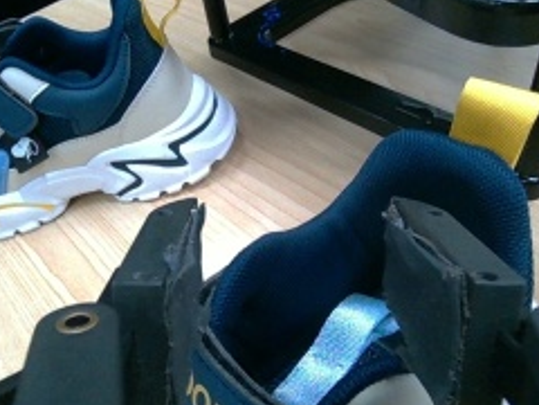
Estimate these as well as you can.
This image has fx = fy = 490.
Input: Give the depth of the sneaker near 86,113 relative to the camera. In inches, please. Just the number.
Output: 9.7
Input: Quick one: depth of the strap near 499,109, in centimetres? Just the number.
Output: 12.6
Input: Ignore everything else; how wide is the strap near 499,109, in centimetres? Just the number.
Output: 1.9
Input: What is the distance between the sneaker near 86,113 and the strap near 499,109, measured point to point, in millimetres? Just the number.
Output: 193
